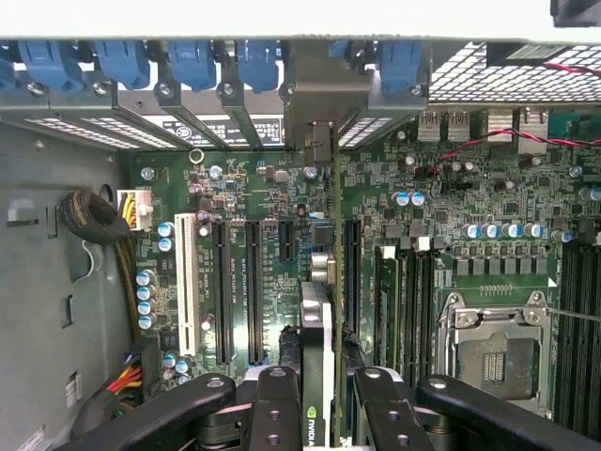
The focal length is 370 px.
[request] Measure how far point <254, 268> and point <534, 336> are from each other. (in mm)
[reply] Around 187mm, point to point.
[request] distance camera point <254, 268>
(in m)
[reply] 0.233m.
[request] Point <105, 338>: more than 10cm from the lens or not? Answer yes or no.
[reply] yes
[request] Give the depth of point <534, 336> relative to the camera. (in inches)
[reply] About 9.4in from the camera.
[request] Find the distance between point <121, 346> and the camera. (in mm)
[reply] Estimated at 224mm.
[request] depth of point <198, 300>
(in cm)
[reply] Roughly 23.1cm from the viewpoint.
